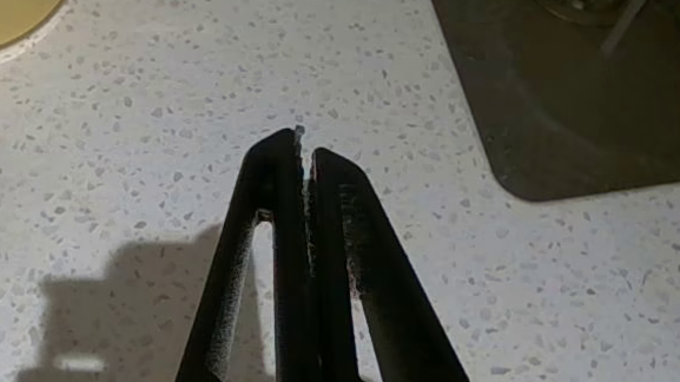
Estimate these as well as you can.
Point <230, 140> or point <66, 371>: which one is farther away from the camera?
Point <230, 140>.
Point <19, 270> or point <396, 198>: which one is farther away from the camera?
Point <396, 198>.
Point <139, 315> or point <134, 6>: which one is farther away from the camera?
Point <134, 6>.
